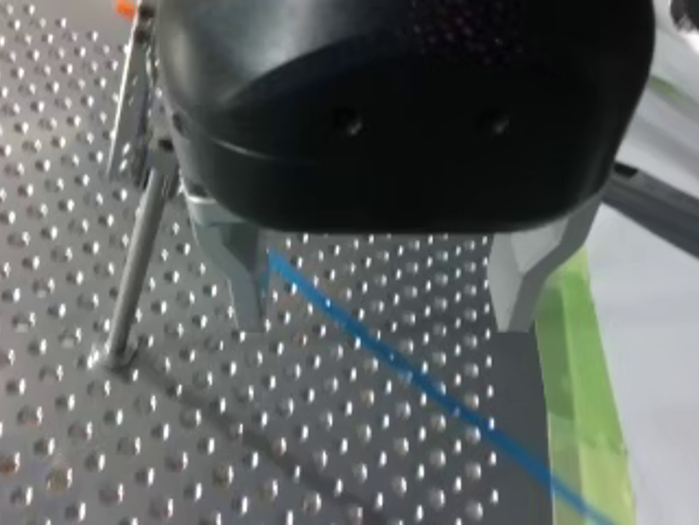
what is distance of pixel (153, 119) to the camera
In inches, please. 7.9 inches
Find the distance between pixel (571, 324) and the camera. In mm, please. 428 millimetres
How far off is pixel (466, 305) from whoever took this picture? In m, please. 0.400 metres
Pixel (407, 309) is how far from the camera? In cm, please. 37.9 centimetres
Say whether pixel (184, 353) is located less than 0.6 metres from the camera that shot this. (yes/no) yes
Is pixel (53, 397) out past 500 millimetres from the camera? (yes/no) no
